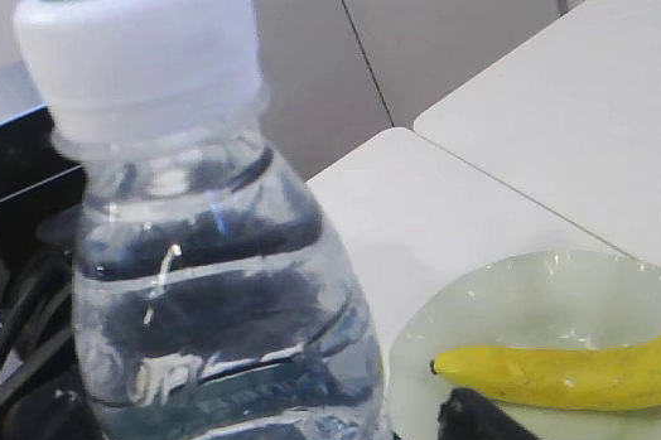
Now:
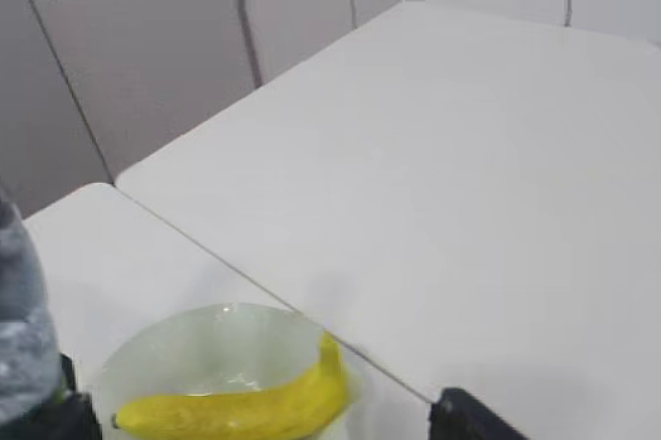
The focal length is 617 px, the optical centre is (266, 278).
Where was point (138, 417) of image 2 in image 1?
[458, 366]
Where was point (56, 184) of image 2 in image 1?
[342, 138]
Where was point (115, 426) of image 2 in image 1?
[434, 372]
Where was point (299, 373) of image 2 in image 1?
[655, 333]
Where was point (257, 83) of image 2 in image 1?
[563, 11]
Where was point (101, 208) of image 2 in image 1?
[401, 155]
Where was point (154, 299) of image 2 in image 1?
[463, 247]
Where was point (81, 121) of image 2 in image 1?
[368, 72]
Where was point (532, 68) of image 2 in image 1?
out of view
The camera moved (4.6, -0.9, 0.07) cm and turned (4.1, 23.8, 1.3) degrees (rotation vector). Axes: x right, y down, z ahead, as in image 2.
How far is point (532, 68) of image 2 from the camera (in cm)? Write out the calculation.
Match in image 1: out of view, so can't triangulate
Depth ≈ 81.0 cm
